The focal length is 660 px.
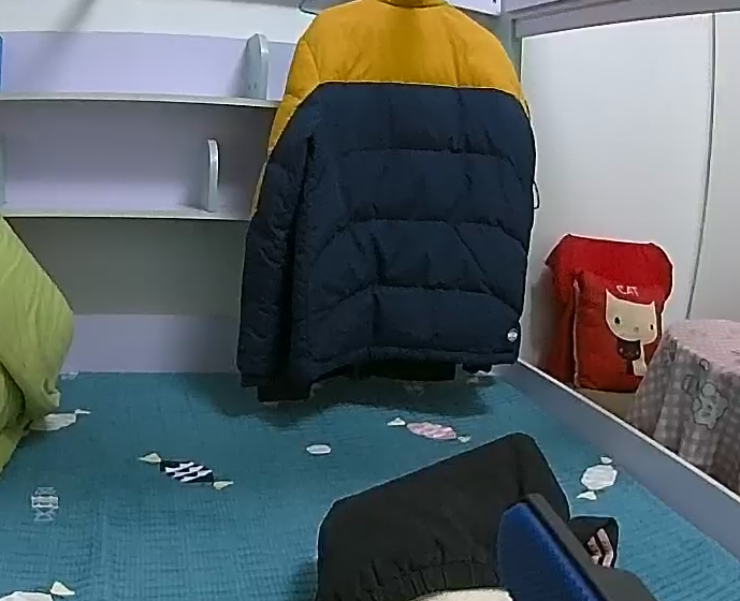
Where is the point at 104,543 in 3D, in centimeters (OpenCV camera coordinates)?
(-36.2, 34.5, 83.6)

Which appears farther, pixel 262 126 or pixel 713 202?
pixel 713 202

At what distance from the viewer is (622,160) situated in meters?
1.905

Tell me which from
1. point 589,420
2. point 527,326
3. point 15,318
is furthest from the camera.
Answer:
point 527,326

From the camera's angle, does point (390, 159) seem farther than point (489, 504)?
Yes

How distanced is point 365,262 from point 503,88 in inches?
17.58

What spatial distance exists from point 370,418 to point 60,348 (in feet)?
2.113

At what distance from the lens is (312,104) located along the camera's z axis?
1.131m

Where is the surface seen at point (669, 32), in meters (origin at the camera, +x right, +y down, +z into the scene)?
(1.018, -0.854, 1.896)

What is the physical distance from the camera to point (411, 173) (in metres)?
1.246

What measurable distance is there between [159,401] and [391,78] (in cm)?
80.7

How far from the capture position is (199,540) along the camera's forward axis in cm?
88.5

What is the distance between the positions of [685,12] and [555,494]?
35.33 inches

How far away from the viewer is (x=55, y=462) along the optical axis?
1027 millimetres

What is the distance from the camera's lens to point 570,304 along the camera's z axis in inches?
70.63

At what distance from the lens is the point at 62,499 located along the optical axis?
0.925 metres

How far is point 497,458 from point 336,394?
74.4 centimetres

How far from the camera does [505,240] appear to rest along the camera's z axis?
129.6cm

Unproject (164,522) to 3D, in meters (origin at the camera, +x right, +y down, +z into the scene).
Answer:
(-0.296, 0.331, 0.915)

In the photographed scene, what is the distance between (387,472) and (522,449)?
1.399 feet

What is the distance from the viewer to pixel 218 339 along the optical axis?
1520mm

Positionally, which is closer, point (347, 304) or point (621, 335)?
point (347, 304)

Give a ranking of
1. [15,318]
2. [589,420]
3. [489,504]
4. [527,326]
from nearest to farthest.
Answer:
1. [489,504]
2. [15,318]
3. [589,420]
4. [527,326]
